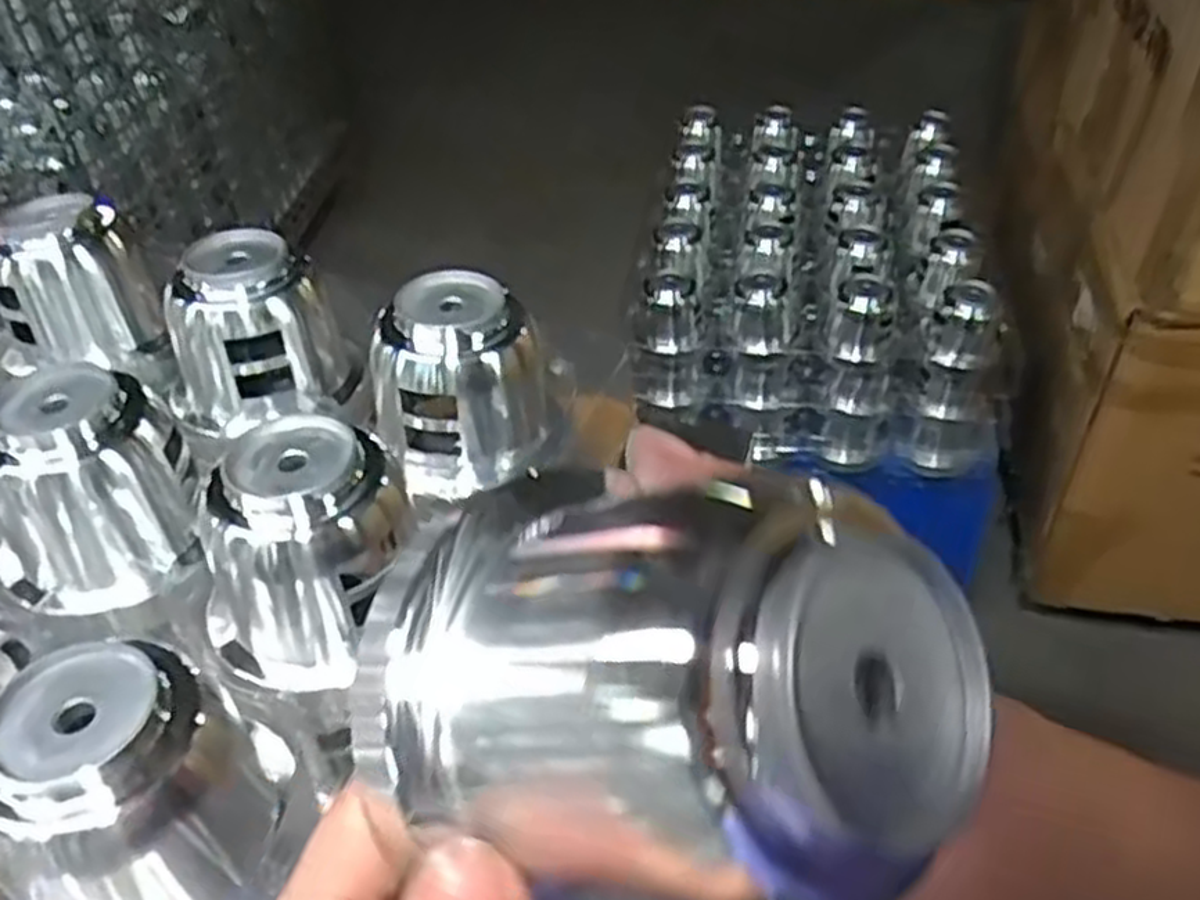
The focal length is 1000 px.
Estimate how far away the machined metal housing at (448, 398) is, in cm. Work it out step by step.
Opposite edges: (456, 268), (456, 500)
Physical size ≈ 10.0 cm
Apparent size = 500 - 268 = 232 px
Distance from the camera = focal length × physical size / apparent size = 1000 × 10.0 / 232 = 43.1 cm
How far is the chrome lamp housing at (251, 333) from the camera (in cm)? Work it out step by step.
Opposite edges: (222, 230), (220, 434)
Physical size ≈ 9.5 cm
Apparent size = √((222 - 220)² + (434 - 230)²) = 204 px
Distance from the camera = focal length × physical size / apparent size = 1000 × 9.5 / 204 = 46.6 cm
